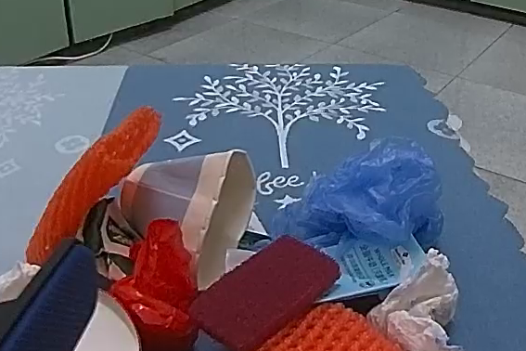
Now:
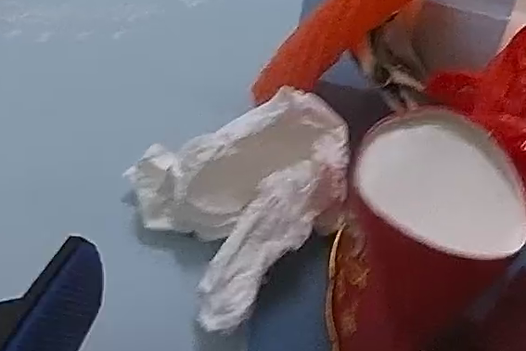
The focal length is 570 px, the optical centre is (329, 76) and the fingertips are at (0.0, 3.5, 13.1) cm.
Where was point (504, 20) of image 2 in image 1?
[187, 201]
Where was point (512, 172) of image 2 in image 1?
[131, 324]
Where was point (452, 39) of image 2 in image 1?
[153, 215]
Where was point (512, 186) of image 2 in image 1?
[130, 333]
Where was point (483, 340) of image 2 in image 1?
out of view
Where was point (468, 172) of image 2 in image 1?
[97, 324]
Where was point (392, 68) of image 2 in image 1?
[109, 239]
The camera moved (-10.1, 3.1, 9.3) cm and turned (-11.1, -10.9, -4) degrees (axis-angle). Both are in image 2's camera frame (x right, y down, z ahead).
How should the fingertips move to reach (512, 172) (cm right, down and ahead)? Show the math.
In image 1: (131, 324)
Lens distortion: too large to triangulate
Depth by eye ≈ 15.7 cm
Right of the camera ≈ 5.3 cm
Down from the camera ≈ 2.8 cm
Offset = (right, down, depth) − fingertips = (5.3, 2.8, 15.7) − (0.0, 3.5, 13.1) = (5.3, -0.7, 2.6) cm
Would closing now pinch that exact spot? no
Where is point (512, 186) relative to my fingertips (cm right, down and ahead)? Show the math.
In image 1: (130, 333)
Lens distortion: too large to triangulate
Depth by eye ≈ 15.5 cm
Right of the camera ≈ 5.2 cm
Down from the camera ≈ 3.1 cm
Offset = (right, down, depth) − fingertips = (5.2, 3.1, 15.5) − (0.0, 3.5, 13.1) = (5.2, -0.4, 2.4) cm
Would closing now pinch that exact spot? no
